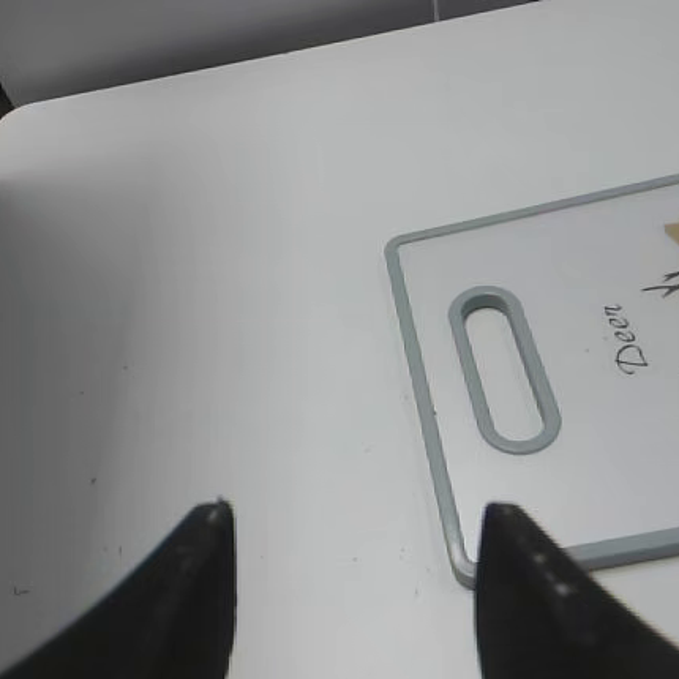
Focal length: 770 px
Is the cutting board at (589, 476) inside 0.62 m of the manipulator's finger tips? (Y/N)

Y

